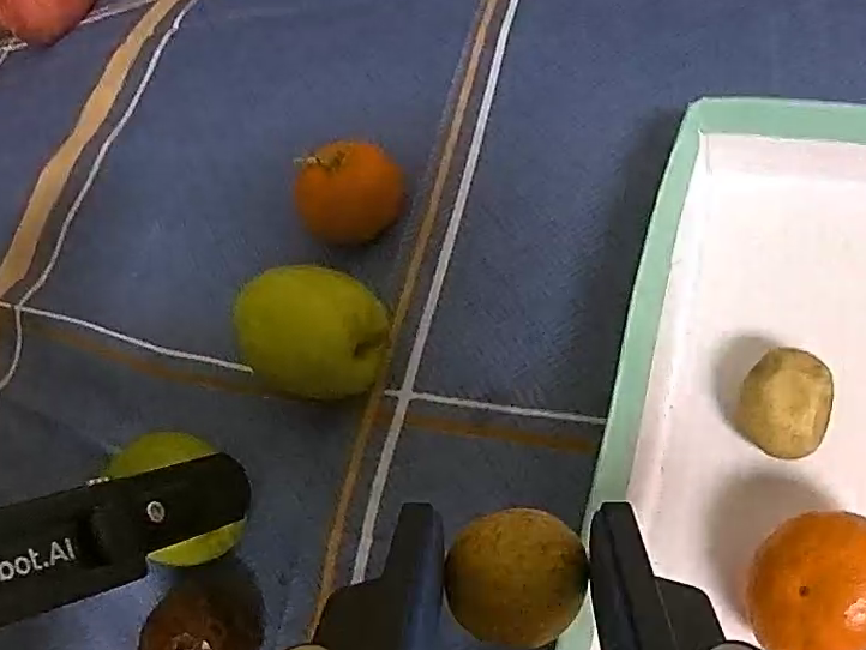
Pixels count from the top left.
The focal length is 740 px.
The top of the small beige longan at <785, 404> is 1 inch above the table.
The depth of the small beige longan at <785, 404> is 6 inches.
